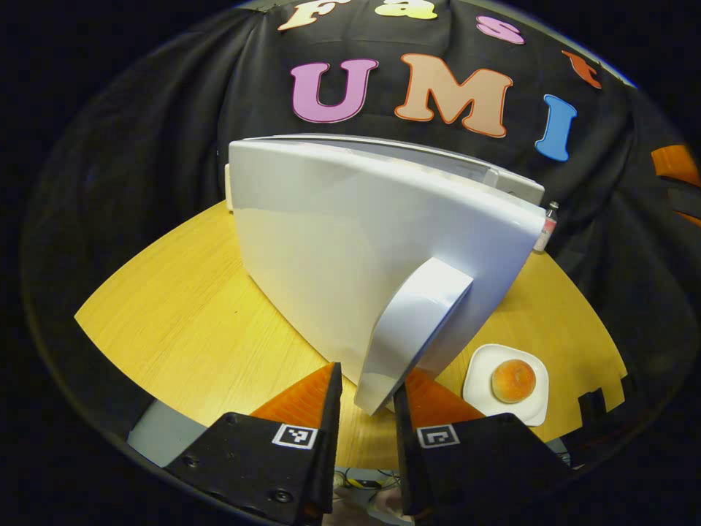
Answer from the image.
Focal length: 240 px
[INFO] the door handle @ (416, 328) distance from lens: 0.077 metres
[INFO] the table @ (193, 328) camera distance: 0.268 metres
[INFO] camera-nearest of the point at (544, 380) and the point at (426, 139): the point at (544, 380)
